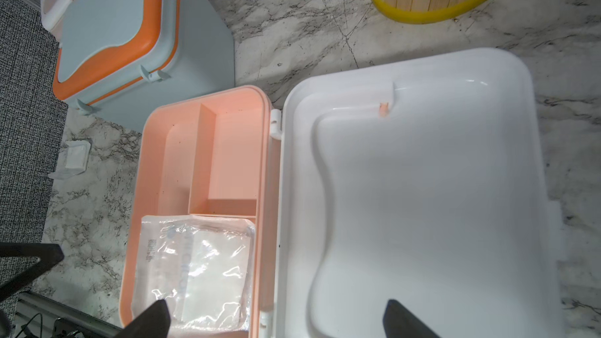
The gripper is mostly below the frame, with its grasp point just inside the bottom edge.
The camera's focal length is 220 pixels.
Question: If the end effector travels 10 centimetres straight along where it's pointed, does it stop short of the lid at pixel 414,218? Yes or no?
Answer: no

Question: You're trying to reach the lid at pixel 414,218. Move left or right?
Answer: right

